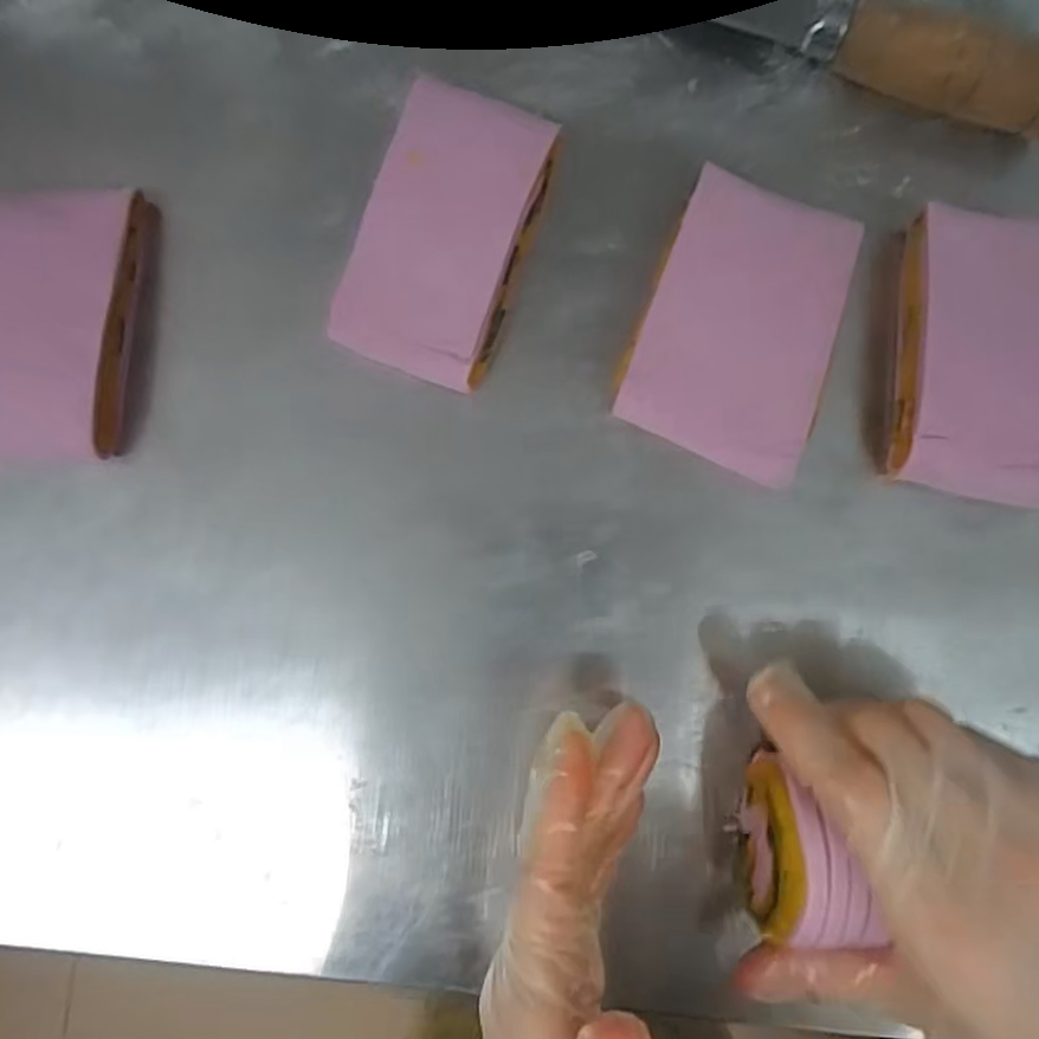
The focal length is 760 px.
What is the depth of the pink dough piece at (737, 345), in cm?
28.1
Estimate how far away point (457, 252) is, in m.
0.27
